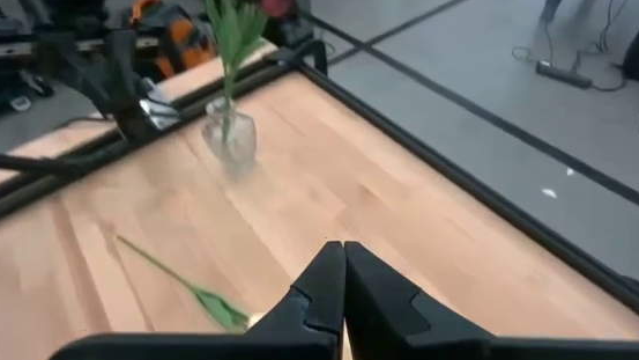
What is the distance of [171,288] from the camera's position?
0.52 metres

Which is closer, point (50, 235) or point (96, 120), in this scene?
point (50, 235)

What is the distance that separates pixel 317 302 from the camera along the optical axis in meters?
0.07

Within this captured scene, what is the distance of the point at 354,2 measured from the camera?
9.770ft

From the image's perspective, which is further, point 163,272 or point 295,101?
point 295,101

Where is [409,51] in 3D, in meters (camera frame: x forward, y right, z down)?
(2.449, 0.581, -0.829)

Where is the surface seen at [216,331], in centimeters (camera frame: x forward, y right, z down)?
(47.9, -13.5, 19.9)

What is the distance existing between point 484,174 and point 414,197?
1277 mm

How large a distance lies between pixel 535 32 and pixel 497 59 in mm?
425

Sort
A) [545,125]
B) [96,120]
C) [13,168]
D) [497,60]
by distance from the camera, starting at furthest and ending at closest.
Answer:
[497,60], [545,125], [96,120], [13,168]

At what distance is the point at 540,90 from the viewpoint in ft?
6.84

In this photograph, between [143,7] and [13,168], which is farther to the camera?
[143,7]

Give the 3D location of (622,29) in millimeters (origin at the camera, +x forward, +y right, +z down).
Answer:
(2393, 1895, -940)

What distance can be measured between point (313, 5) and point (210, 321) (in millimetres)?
2975

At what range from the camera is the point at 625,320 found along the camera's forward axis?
451mm

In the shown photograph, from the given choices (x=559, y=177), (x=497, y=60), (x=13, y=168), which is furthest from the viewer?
(x=497, y=60)

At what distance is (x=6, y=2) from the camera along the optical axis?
8.478ft

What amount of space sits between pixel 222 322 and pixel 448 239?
1.110 ft

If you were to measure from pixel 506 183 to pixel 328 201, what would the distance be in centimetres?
135.2

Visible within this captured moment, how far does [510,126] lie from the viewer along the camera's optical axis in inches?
75.12

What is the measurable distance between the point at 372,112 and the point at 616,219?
1.38 meters

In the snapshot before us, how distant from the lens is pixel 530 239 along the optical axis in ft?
1.75

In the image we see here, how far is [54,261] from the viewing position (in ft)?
1.87
